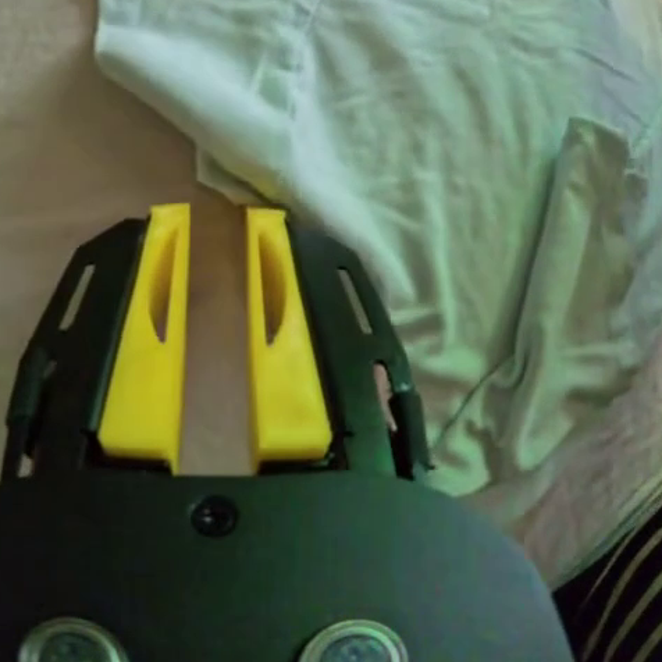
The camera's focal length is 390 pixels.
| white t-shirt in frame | Yes |
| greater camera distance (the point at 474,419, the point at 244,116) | The point at 474,419 |
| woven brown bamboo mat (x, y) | No woven brown bamboo mat in view |
